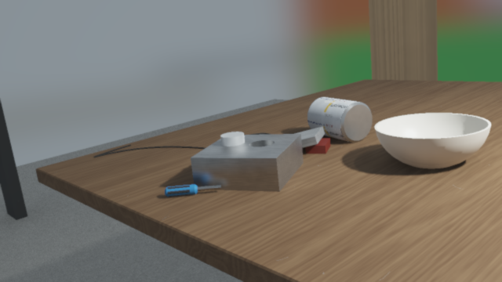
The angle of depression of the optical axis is 14°.
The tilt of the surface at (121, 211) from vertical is 1°.
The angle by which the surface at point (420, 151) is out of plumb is 25°.
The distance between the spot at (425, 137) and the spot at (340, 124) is 0.145 meters.
